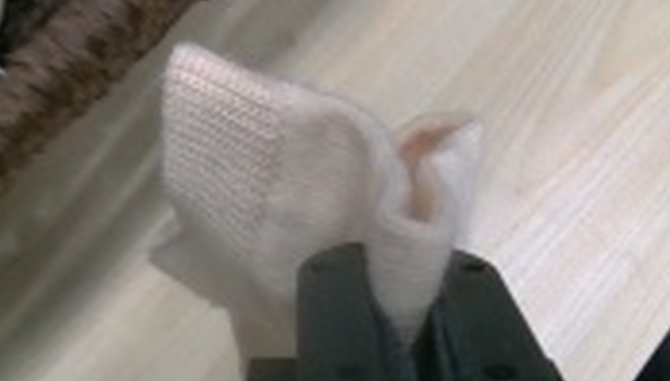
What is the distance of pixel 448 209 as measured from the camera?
4.11 inches

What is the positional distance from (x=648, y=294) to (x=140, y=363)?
0.521 ft

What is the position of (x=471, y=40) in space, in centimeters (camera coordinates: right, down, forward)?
(3.9, -4.3, 24.8)

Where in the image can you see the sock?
(309, 178)

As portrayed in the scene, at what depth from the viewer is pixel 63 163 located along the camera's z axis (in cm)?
20.8

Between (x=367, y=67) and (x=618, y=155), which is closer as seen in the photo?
(x=367, y=67)

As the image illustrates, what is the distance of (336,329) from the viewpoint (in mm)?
87

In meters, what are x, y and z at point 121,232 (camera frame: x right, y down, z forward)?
(-0.055, 0.011, 0.212)

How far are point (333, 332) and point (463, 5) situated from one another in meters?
0.179

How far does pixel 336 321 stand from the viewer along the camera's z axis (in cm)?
8.9

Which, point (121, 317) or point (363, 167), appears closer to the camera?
point (363, 167)

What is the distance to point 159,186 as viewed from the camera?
0.215 meters

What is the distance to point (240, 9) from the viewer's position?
8.87 inches

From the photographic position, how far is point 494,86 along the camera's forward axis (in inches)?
9.83

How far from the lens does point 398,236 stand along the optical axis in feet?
0.331

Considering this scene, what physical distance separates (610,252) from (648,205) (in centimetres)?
2.0

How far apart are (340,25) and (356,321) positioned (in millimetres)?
157

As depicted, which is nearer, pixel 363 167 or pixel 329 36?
pixel 363 167
